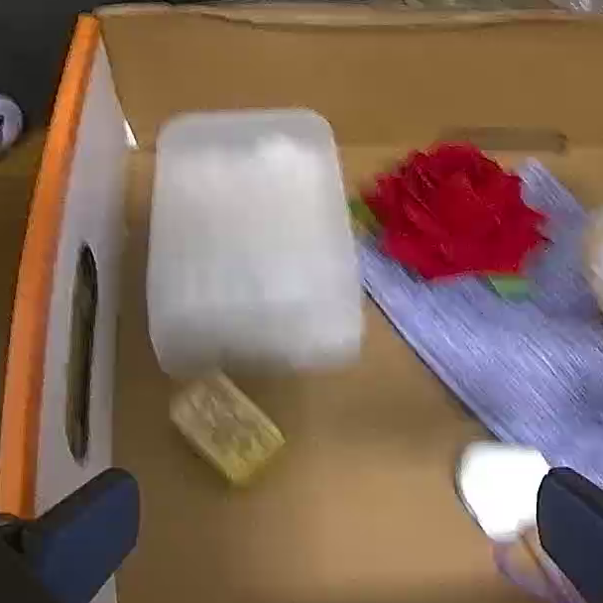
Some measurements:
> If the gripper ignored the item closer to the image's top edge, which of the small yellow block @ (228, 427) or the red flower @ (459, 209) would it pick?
the small yellow block
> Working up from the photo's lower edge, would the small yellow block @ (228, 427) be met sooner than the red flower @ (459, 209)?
yes
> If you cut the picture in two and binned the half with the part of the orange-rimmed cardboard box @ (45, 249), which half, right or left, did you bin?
left
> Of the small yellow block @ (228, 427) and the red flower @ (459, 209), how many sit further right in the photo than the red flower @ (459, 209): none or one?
none
